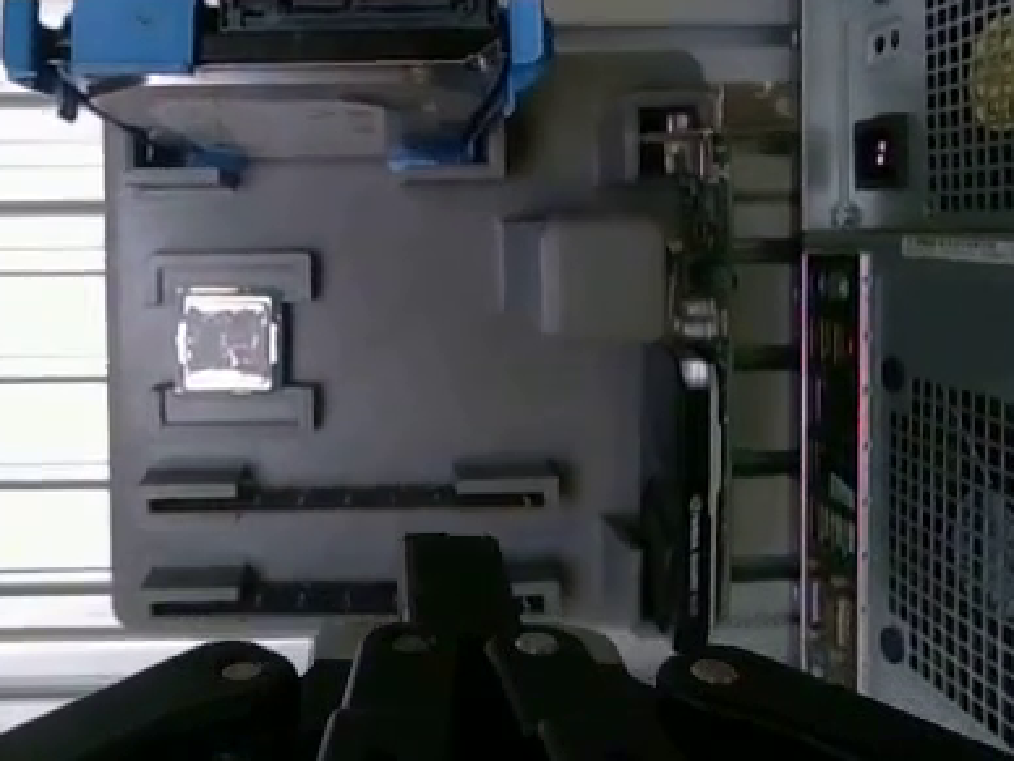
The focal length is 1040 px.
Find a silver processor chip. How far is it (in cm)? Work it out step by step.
Position in the image: (228, 341)
Edges: (176, 341), (280, 341)
Size in pixels = 280 - 176 = 104 px
True size ≈ 3.6 cm
Distance from the camera = focal length × true size / size in pixels = 1040 × 3.6 / 104 = 36.0 cm
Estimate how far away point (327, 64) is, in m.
0.22
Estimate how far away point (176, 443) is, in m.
0.37
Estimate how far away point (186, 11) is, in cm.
21.8
